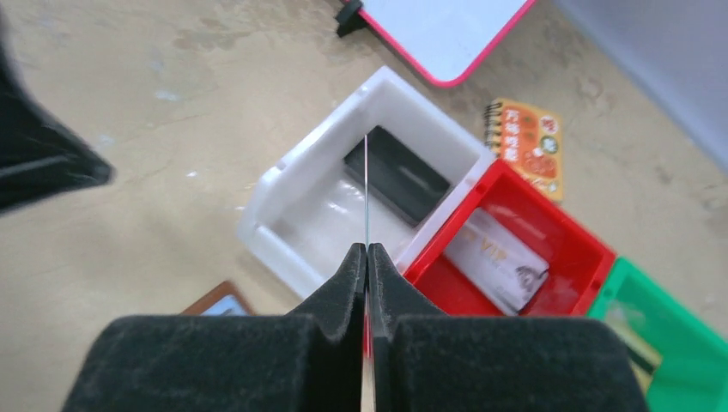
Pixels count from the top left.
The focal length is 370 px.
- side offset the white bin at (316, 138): 39 mm left
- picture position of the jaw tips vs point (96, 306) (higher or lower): higher
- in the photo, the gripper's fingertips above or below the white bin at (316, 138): below
